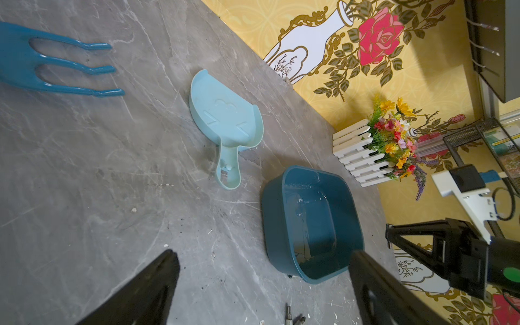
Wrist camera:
<question>What is the projected distance from the fingertips to the dark teal storage box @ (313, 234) along the approach direction?</question>
<answer>around 21.4 centimetres</answer>
<question>Hey, is the light blue dustpan within 70 centimetres of your fingertips right now? Write 1 for yes and 0 for no.</question>
<answer>1</answer>
<question>Looking at the image, does the dark teal storage box sit to the right of the end effector? Write 1 for yes and 0 for no.</question>
<answer>1</answer>
